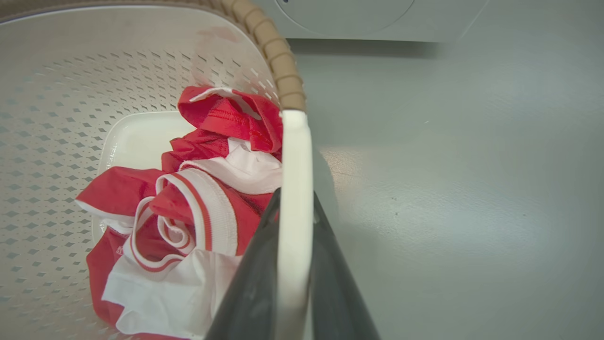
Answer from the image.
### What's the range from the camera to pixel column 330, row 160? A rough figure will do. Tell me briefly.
Somewhere near 22 cm.

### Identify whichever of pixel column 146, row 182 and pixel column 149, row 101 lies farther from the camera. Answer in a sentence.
The farther one is pixel column 149, row 101.

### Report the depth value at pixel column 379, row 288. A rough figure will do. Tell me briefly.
About 20 cm.

